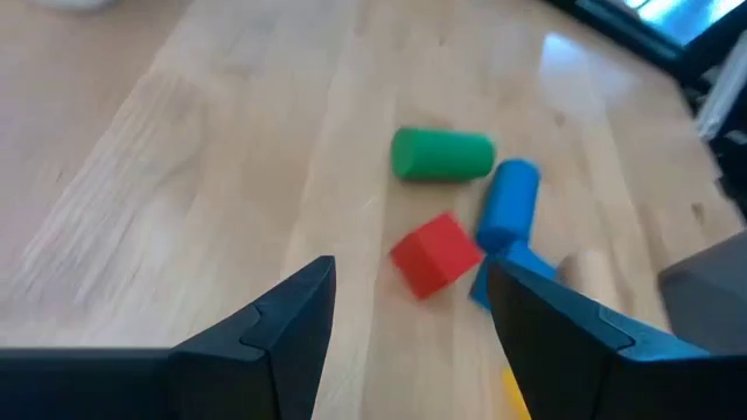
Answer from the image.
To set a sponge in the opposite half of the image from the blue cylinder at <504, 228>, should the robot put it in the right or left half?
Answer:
left
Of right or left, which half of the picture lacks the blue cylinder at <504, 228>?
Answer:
left
